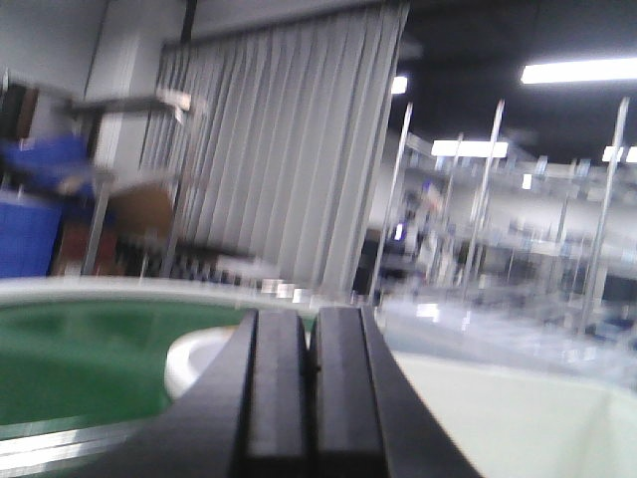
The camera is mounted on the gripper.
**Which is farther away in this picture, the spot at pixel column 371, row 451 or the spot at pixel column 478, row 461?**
the spot at pixel column 478, row 461

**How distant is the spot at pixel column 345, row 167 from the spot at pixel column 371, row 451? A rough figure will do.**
117 inches

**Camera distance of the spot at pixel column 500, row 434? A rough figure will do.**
21 inches

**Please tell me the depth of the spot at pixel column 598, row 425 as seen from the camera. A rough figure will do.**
22 inches

